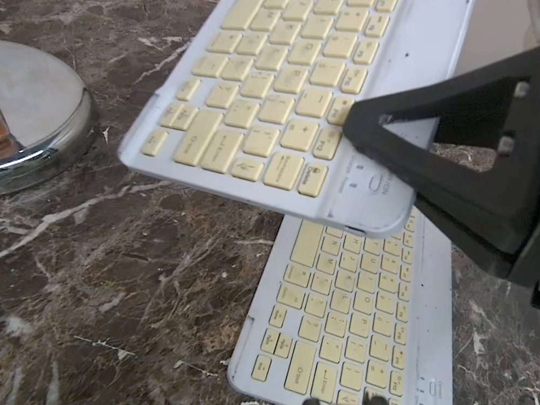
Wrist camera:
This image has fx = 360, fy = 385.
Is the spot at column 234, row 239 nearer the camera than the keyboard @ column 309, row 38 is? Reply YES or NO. NO
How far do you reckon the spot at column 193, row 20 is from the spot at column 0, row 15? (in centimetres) 17.4 cm
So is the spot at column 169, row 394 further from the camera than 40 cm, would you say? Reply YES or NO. NO
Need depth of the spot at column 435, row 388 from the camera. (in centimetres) 22.9 cm
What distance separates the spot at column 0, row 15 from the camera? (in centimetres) 40.5 cm
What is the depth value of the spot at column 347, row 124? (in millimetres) 146 mm
